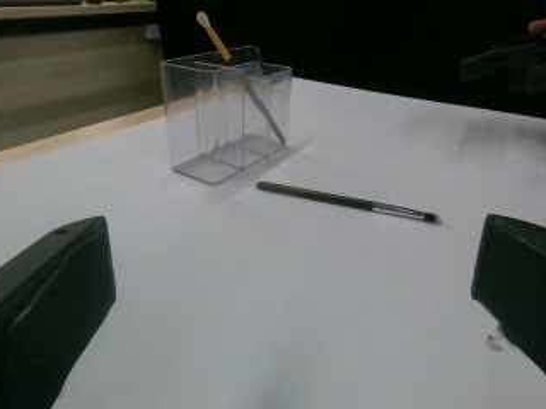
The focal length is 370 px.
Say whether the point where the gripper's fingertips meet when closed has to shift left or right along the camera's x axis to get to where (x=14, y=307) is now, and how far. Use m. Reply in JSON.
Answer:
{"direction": "left", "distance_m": 0.044}

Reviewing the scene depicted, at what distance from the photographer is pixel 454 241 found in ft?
0.910

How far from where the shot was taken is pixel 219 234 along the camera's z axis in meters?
0.269

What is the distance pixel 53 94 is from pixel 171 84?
134.4cm

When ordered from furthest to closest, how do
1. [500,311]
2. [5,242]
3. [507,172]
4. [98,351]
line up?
[507,172]
[5,242]
[98,351]
[500,311]

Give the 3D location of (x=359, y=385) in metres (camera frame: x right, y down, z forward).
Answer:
(0.040, 0.084, 0.172)

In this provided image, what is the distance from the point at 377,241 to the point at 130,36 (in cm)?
162.7

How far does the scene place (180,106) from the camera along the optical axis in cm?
31.2

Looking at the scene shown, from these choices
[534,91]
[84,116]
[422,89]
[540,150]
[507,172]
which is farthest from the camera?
[84,116]

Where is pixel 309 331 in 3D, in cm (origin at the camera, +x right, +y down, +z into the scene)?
(1.9, 6.8, 19.7)

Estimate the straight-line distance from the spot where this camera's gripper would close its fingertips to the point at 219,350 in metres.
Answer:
0.102

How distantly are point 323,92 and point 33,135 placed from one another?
4.063ft

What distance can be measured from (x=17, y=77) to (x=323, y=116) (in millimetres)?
1262

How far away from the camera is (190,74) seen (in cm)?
29.4

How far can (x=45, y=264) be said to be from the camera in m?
0.061

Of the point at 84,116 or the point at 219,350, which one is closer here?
the point at 219,350

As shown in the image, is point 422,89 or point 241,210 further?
point 422,89

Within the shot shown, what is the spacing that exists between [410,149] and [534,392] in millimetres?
297

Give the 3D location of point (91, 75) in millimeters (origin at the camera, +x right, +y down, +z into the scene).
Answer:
(-740, -526, 1461)

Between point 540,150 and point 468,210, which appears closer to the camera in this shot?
point 468,210

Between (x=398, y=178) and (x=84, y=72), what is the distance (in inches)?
57.93

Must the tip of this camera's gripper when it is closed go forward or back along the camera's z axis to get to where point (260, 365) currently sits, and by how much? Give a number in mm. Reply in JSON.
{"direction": "forward", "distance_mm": 65}

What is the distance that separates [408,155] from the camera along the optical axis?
412mm

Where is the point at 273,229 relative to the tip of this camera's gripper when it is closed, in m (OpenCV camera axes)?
(-0.005, 0.012, 0.165)

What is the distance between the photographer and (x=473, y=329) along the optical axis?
0.205 m

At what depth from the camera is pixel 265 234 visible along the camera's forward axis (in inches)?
10.69

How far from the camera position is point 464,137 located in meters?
0.466
